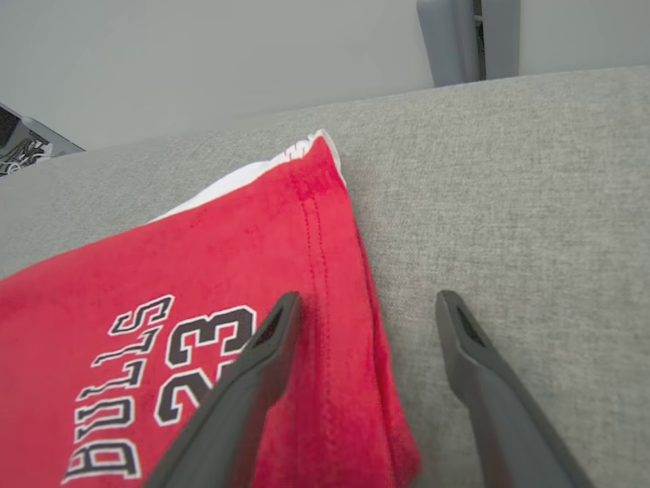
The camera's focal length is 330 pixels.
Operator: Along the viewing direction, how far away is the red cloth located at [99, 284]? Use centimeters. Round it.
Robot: 15 cm
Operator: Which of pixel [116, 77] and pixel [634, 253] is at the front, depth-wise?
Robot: pixel [634, 253]
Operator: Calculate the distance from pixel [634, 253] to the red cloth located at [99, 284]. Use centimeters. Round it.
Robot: 19 cm
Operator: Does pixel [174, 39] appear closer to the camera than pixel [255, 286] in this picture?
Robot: no
